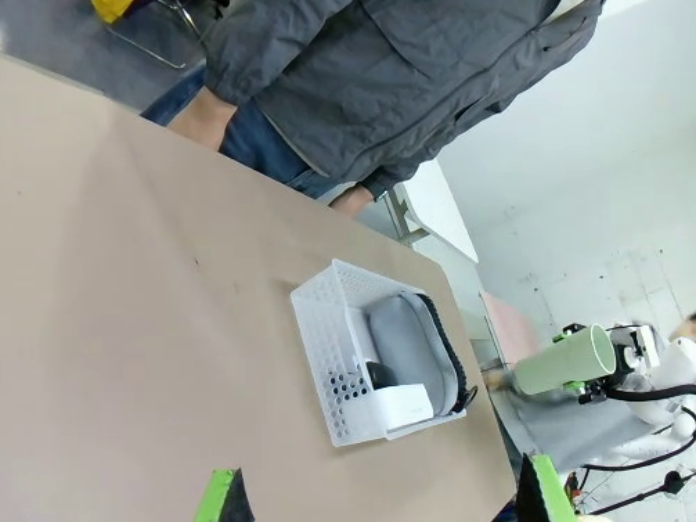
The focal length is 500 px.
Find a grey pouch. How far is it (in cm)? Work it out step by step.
Location: (414, 348)
Endpoints: (389, 297), (447, 412)
Size in pixels = sqrt((447 - 389)**2 + (412 - 297)**2) = 129 px
Actual size ~ 18.5 cm
Distance from the camera = focal length * actual size / size in pixels = 500 * 18.5 / 129 = 71.7 cm
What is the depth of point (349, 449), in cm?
58.6
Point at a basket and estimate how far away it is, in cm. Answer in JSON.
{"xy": [331, 301], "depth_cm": 56.8}
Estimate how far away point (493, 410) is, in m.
1.161
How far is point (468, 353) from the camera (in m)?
1.147
